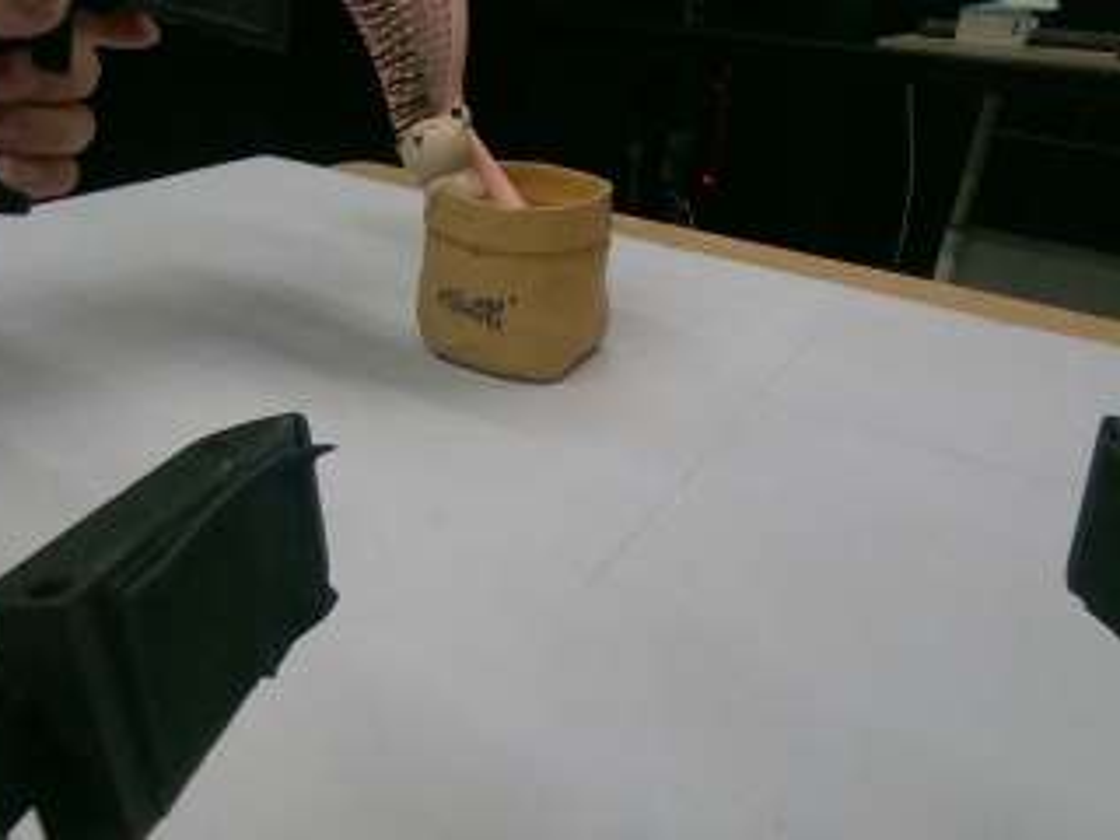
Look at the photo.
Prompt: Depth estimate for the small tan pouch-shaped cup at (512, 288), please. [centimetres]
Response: 30.1 cm

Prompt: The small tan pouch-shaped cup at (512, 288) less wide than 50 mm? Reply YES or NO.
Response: NO

